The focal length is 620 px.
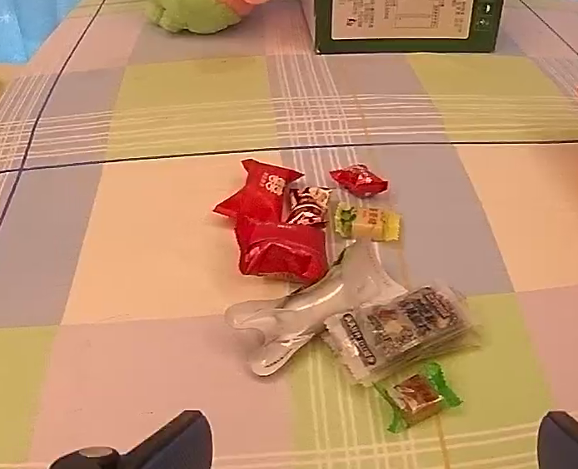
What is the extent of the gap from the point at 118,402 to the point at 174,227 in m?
0.145

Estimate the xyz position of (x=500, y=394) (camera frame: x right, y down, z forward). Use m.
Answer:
(0.117, 0.090, 0.326)

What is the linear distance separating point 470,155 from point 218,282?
0.784ft

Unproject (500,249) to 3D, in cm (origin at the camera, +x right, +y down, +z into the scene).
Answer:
(14.6, 0.9, 41.6)

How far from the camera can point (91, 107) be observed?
564mm

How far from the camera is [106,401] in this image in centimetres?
33.1

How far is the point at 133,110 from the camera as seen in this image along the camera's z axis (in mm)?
558

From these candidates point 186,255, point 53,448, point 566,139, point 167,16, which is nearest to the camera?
point 53,448

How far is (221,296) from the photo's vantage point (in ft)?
1.271

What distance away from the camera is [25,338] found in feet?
1.193

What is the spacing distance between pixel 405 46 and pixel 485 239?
11.63 inches

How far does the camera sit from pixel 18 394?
33.2 centimetres

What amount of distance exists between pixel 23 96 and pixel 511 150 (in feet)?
1.562

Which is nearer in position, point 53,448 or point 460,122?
point 53,448

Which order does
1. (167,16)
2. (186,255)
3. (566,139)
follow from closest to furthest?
(186,255) < (566,139) < (167,16)

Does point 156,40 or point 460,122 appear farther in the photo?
point 156,40

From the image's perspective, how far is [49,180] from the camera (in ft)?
1.588

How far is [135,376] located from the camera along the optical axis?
0.343m

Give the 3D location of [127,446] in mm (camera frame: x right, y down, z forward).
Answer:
(-88, 110, 309)

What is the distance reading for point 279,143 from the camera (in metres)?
0.511

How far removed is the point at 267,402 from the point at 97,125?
12.85 inches

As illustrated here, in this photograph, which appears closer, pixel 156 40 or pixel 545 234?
pixel 545 234

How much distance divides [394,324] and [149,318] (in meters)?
0.149
